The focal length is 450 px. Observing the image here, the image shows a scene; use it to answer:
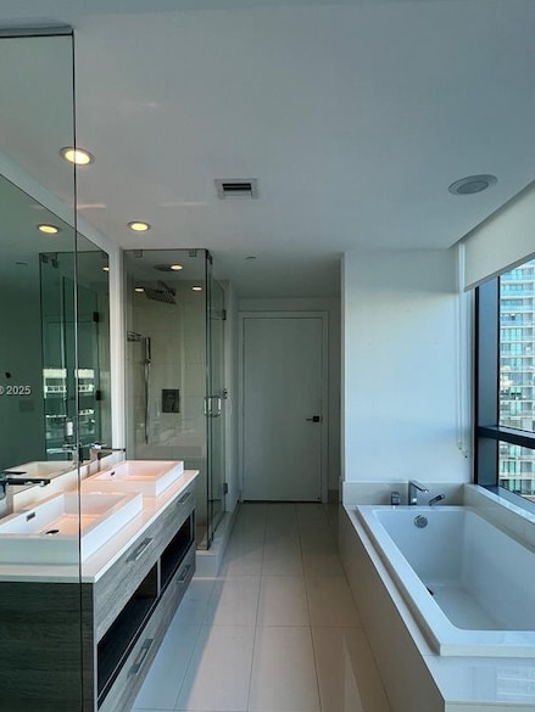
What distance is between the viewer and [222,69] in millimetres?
1493

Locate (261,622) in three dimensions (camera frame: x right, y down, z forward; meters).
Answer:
(-0.03, 1.56, 2.51)

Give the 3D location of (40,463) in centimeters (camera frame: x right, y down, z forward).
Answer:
(-101, 48, 198)

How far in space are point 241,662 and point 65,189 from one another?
93.9 inches

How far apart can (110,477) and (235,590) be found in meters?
1.14

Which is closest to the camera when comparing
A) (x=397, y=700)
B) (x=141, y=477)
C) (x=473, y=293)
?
(x=397, y=700)

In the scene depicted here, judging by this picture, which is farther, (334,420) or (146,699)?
(334,420)

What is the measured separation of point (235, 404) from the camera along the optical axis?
502 centimetres

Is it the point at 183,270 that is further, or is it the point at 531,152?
the point at 183,270

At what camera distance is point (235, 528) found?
4.20 m

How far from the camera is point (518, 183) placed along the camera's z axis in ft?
7.50

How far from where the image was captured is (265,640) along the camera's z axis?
2.32 meters

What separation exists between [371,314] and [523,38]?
2098 millimetres

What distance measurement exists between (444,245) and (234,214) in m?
1.56

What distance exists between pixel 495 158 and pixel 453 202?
48cm

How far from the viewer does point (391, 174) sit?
2.20m

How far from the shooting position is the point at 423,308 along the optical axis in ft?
11.1

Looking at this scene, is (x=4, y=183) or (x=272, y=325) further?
(x=272, y=325)

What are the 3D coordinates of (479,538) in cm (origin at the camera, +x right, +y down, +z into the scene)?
(137, 119, 285)

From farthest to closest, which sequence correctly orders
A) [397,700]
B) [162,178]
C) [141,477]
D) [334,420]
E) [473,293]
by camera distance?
[334,420] > [473,293] > [141,477] > [162,178] > [397,700]

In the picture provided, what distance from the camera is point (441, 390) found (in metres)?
3.32

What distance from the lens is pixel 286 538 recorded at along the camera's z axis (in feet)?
12.9

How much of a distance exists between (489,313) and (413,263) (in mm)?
644
